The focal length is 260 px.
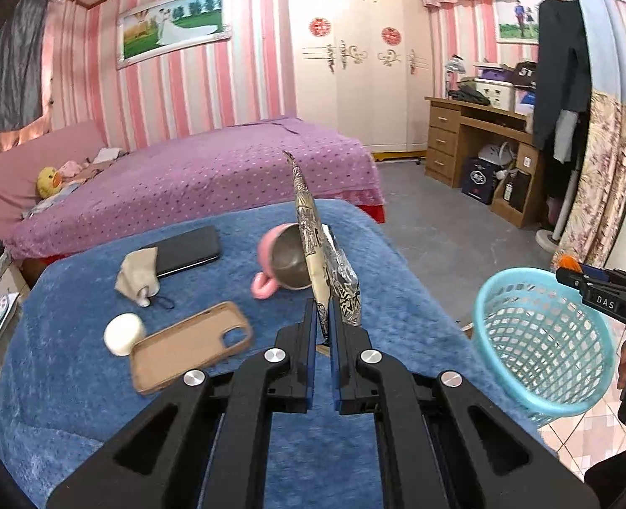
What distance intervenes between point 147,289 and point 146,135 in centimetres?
284.9

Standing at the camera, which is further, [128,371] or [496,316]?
[496,316]

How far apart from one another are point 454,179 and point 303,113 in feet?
4.71

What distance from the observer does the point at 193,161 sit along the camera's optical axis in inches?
41.63

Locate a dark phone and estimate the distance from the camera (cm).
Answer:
[187, 250], 37.4 cm

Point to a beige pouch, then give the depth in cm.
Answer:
(138, 274), 31.1 cm

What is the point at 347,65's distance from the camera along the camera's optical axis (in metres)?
1.92

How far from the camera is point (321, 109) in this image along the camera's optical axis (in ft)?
6.91

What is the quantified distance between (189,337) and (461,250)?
1285 millimetres

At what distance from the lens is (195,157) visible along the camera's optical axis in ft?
3.68

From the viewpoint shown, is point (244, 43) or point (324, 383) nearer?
point (324, 383)

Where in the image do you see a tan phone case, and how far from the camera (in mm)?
[192, 346], 249 mm

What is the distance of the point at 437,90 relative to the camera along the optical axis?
2218mm

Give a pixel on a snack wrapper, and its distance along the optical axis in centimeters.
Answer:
[322, 264], 13.0 centimeters

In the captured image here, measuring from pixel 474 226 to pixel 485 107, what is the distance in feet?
2.82

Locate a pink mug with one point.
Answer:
[279,263]

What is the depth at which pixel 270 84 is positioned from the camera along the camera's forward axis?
2.35m

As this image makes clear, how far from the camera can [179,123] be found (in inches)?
89.93

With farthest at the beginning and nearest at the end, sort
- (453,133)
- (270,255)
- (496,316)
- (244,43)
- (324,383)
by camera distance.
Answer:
(244,43) → (453,133) → (496,316) → (270,255) → (324,383)

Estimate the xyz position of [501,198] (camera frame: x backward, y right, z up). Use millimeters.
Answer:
(-1449, 1330, 379)

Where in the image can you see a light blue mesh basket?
(544, 345)

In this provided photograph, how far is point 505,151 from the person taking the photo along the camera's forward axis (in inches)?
54.73

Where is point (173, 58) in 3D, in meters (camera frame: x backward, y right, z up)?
(-1.844, -1.510, 2.028)
